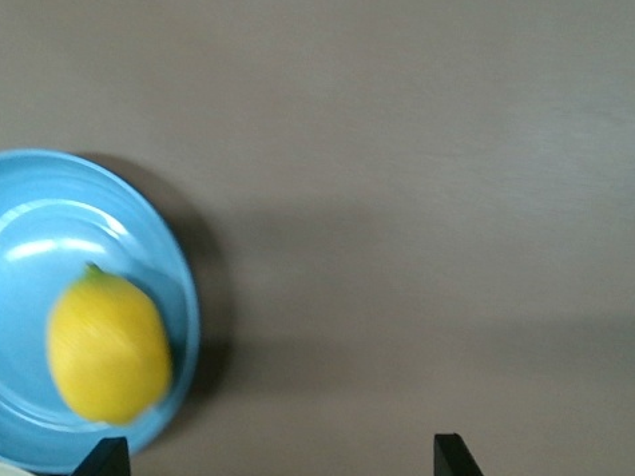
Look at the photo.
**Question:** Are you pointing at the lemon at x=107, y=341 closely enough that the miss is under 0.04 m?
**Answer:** Nope

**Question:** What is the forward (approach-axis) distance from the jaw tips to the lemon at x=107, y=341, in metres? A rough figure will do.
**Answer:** ~0.12 m

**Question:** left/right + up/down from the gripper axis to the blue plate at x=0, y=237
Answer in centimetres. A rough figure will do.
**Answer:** 19 cm to the left; 5 cm up

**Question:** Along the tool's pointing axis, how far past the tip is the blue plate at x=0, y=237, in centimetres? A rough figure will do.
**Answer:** ~17 cm

